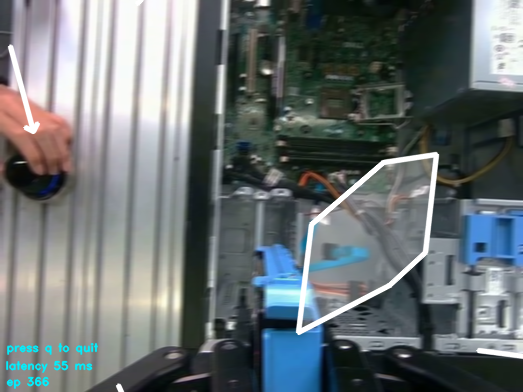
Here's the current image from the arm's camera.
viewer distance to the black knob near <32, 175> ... 395 mm
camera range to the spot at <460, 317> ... 298 mm
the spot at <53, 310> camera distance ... 441 mm
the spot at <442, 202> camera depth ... 322 mm
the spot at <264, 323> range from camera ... 122 mm
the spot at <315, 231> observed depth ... 417 mm
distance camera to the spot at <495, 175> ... 388 mm
